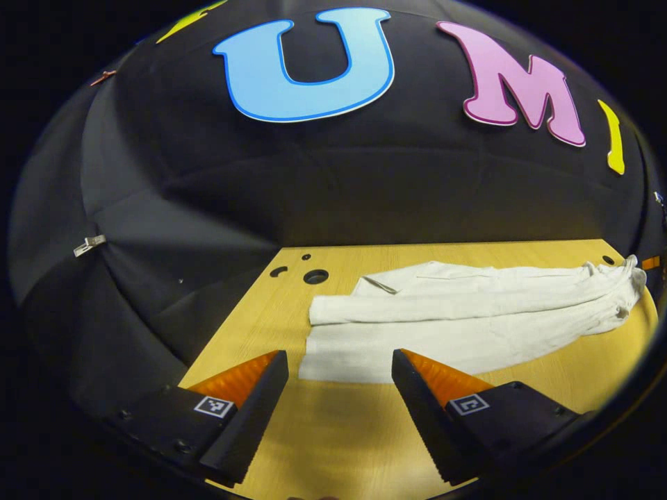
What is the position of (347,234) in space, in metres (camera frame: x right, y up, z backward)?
(0.030, 0.039, -0.487)

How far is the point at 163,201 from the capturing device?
428 millimetres

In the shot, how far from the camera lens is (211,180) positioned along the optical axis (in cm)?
41.2

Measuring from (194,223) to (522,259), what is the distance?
78.9 cm

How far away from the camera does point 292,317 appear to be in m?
0.345

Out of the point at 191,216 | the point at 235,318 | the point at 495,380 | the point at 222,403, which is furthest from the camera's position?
the point at 191,216

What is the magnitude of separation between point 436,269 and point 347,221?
0.698 feet

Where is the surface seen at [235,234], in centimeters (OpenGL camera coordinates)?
(-24.5, 4.5, -51.6)

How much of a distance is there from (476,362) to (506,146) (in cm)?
40.7

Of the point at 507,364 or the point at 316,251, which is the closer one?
the point at 507,364

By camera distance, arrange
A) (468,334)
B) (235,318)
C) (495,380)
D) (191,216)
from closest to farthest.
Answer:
(495,380) → (468,334) → (235,318) → (191,216)

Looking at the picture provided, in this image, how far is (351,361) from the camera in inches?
9.86

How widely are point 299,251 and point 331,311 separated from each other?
0.266 meters

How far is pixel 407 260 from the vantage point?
452mm

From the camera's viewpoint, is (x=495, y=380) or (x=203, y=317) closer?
(x=495, y=380)

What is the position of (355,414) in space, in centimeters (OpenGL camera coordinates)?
(2.2, -20.3, -17.8)

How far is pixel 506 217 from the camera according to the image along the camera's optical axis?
14.67 inches

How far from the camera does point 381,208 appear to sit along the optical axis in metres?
0.424

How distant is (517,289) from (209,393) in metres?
0.450

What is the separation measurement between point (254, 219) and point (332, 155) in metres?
0.245

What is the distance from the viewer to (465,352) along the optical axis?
222 millimetres

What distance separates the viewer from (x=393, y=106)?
0.276 metres

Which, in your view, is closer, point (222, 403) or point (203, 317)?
point (222, 403)
